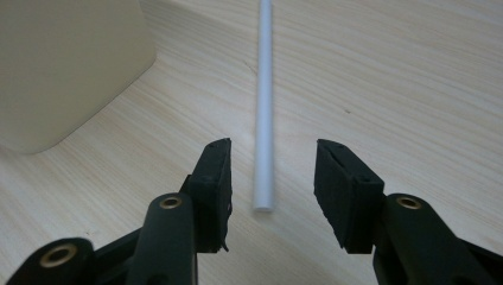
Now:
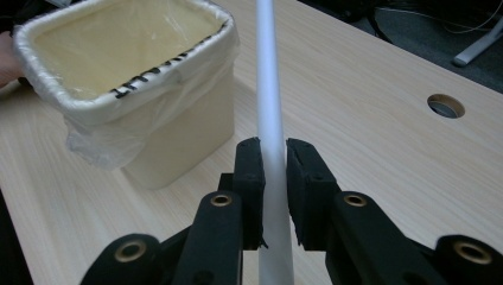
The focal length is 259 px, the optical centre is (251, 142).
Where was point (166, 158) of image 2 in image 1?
[26, 89]
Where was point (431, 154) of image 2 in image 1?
[425, 45]
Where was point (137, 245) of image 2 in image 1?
on the gripper
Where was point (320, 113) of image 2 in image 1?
[275, 18]
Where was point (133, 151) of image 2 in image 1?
out of view
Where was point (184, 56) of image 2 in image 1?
out of view
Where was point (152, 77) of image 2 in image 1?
out of view
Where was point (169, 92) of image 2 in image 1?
out of view
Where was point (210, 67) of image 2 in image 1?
out of view
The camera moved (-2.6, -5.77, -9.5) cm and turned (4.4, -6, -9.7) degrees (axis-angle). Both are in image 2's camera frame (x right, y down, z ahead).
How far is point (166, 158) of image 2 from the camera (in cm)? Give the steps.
Match in image 1: (26, 89)
Lens distortion: small
With the camera's turn undone = (26, 89) rotated by (-4.4, 6, 9.7) degrees = (82, 81)
Parallax in x = 82 - 166 = -84 px
Pixels from centre = 82 - 251 = -169 px
Depth = (focal length * move right - pixels from centre * move ahead) / parallax = (259 * (-2.6) - (-169) * (-9.5)) / (-84) = (-673.4 - 1605.5) / (-84) = -2278.9 / (-84) = 27.1 cm
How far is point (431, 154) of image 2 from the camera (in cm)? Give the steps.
Match in image 1: (425, 45)
Lens distortion: small
With the camera's turn undone = (425, 45) rotated by (-4.4, 6, 9.7) degrees = (476, 95)
Parallax in y = 95 - 154 = -59 px
Pixels from centre = 95 - 142 = -47 px
Depth = (focal length * move down - pixels from centre * move ahead) / parallax = (259 * (-5.77) - (-47) * (-9.5)) / (-59) = (-1494.43 - 446.5) / (-59) = -1940.93 / (-59) = 32.9 cm
